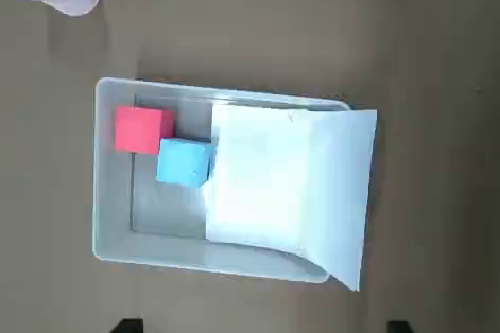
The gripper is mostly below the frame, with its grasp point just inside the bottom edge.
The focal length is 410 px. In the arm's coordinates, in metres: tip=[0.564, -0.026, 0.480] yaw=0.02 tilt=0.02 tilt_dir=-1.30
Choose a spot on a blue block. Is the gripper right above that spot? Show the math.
Blue block: at (183, 158)
Going straight down, the gripper lands at: (287, 180)
Offset right in the image ≈ -0.143 m
Offset up in the image ≈ 0.037 m
Image right, in the arm's axes = (cos(yaw), sin(yaw)) = (cos(0.02), sin(0.02)) = (1.000, 0.020)
Image up, in the arm's axes = (-sin(yaw), cos(yaw)) = (-0.020, 1.000)
Move = offset right · image right + offset up · image up = -0.143 · (1.000, 0.020) + 0.037 · (-0.020, 1.000) = (-0.144, 0.034) m
Target = tip + move = (0.564, -0.026) + (-0.144, 0.034) = (0.420, 0.008) m
Distance to move = √((-0.144)² + 0.034²) = 0.148 m
Lined up (within 0.02 m)? 0.148 ≥ 0.02, so no
